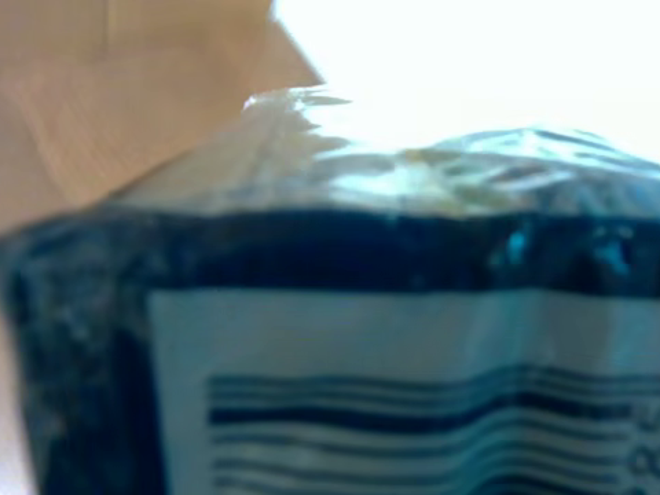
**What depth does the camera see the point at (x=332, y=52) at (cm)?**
Depth: 59.7 centimetres.

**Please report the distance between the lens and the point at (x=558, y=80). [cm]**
38.5 centimetres or so.

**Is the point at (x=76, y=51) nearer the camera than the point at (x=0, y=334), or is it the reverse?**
Pretty sure it's the point at (x=0, y=334).

